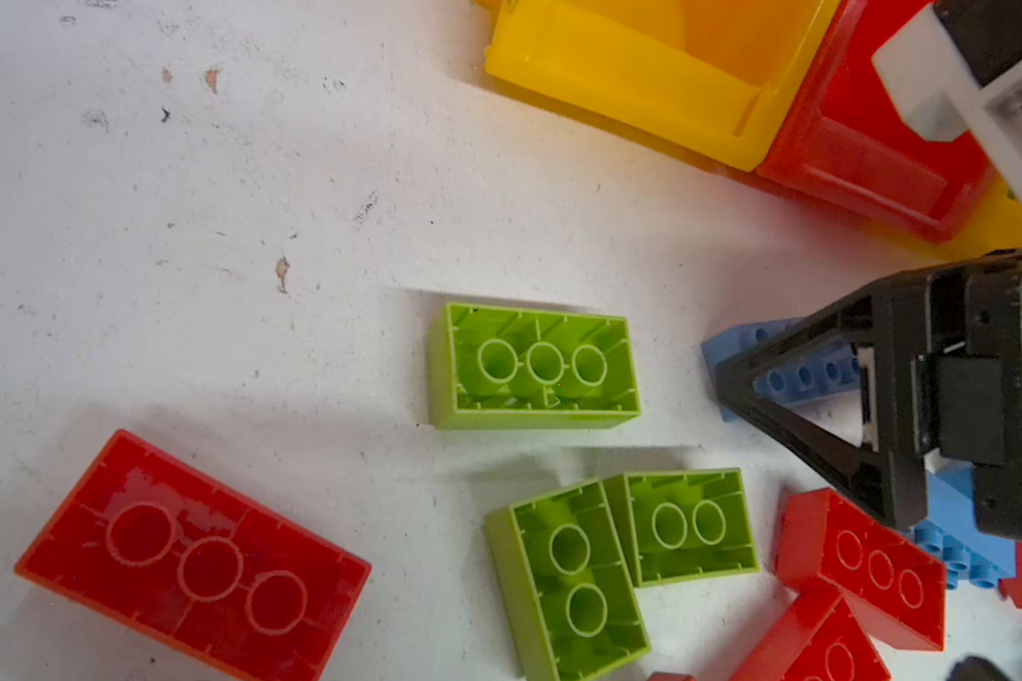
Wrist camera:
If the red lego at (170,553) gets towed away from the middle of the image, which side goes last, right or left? right
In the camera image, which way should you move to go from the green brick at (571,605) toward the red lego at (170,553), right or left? left
